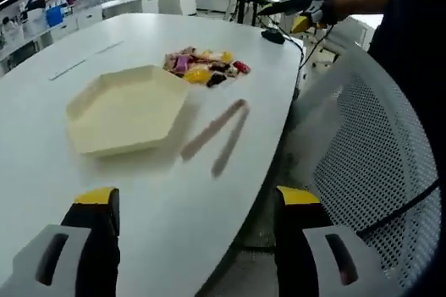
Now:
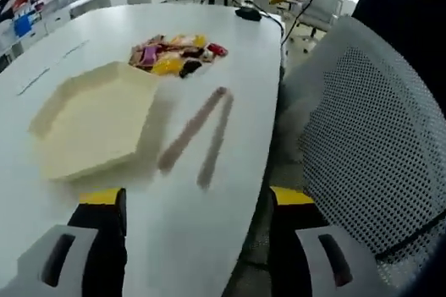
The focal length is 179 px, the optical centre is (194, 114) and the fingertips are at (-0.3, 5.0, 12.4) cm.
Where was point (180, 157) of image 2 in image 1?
[199, 150]
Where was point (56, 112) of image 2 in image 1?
[91, 101]
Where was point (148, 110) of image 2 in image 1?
[179, 109]
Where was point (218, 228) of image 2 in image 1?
[222, 210]
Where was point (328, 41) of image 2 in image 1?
[336, 67]
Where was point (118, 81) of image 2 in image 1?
[152, 82]
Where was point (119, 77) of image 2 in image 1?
[153, 79]
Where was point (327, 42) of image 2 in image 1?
[335, 68]
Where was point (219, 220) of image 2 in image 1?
[224, 204]
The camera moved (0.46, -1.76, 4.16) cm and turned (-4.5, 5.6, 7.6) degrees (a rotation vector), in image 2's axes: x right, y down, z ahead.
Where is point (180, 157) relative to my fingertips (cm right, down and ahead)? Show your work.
Same point in image 1: (199, 150)
Lens distortion: small
Without the rotation = (199, 150) rotated by (4.5, -5.6, -7.6) degrees = (185, 136)
Parallax in y = 136 - 157 = -21 px
Pixels from centre = 136 - 114 = 22 px
Depth = (focal length × move down - pixels from centre × move ahead) / parallax = (179 × (-1.76) - 22 × 4.16) / (-21) = (-315.04 - 91.52) / (-21) = -406.56 / (-21) = 19.4 cm
Right of the camera ≈ -1.6 cm
Down from the camera ≈ 4.8 cm
From the fingertips = (right, down, depth) - fingertips = (-1.6, 4.8, 19.4) - (-0.3, 5.0, 12.4) = (-1.3, -0.2, 7.0) cm
Is that point where the fingertips would close? no
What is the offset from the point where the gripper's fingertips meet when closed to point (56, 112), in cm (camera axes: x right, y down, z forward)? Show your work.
Same point in image 1: (91, 101)
Lens distortion: too large to triangulate
Depth by eye ≈ 23.3 cm
Right of the camera ≈ -23.1 cm
Down from the camera ≈ -0.2 cm
From the fingertips = (right, down, depth) - fingertips = (-23.1, -0.2, 23.3) - (-0.3, 5.0, 12.4) = (-22.8, -5.2, 10.9) cm
Is that point where the fingertips would close? no
